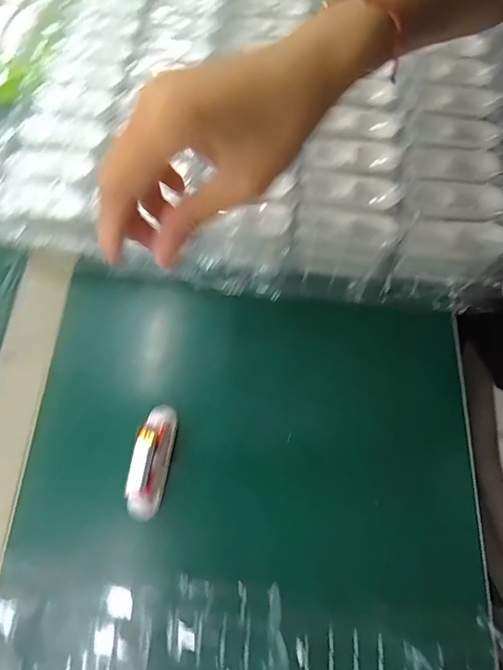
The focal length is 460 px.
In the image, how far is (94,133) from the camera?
0.330 meters

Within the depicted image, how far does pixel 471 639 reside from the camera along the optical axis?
29.4 centimetres

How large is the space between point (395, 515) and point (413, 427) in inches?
2.25

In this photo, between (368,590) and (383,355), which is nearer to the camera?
(368,590)

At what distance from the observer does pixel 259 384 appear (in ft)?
1.132

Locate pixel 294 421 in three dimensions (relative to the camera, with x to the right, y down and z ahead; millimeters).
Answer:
(31, 58, 340)

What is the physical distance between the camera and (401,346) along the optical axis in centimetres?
34.2

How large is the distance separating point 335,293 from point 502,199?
5.26 inches

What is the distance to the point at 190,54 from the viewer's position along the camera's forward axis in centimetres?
34.9

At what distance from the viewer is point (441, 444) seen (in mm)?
330

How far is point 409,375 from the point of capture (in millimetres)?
340

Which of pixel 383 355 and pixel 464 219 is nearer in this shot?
pixel 464 219

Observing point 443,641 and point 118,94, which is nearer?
point 443,641

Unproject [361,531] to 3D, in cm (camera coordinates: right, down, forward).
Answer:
(7.0, 12.0, 31.6)

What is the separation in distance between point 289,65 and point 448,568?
0.302 m

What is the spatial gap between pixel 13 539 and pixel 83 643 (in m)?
0.076

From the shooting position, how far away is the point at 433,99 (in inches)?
13.18

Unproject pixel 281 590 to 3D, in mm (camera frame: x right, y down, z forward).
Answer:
(18, 149, 307)

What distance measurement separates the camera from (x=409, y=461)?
1.083 feet

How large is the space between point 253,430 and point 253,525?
5.8 centimetres

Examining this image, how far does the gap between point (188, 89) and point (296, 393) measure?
0.228 meters
